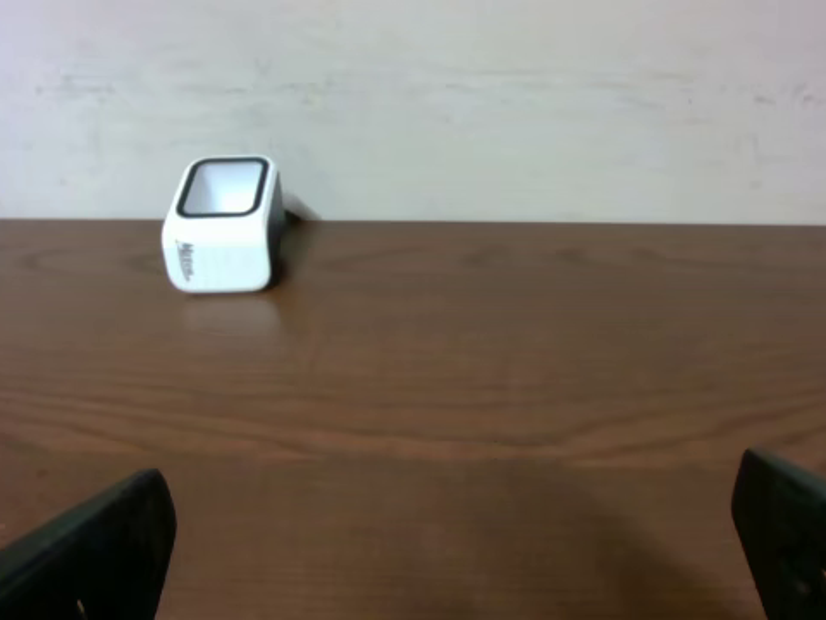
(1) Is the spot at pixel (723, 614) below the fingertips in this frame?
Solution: Yes
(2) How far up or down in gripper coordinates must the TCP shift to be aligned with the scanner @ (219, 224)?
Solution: Down by 5.6 centimeters
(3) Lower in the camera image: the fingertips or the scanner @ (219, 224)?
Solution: The fingertips
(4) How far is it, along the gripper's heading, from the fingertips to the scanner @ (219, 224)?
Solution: 36.7 centimeters
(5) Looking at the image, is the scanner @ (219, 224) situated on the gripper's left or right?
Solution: Left
